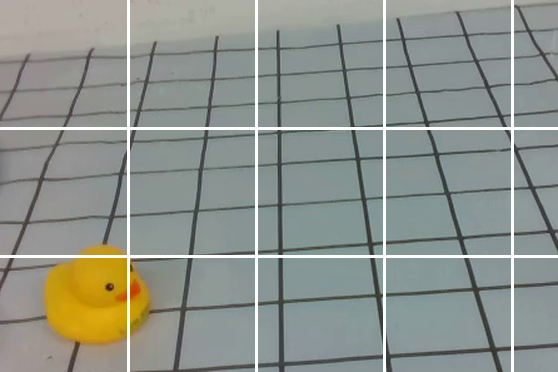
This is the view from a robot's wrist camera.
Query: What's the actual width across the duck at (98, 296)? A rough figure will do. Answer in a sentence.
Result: To fit around the duck at (98, 296), the fingers should spread 4cm.
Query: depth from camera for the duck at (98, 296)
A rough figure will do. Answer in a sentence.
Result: The duck at (98, 296) appears at a camera distance of 32cm.
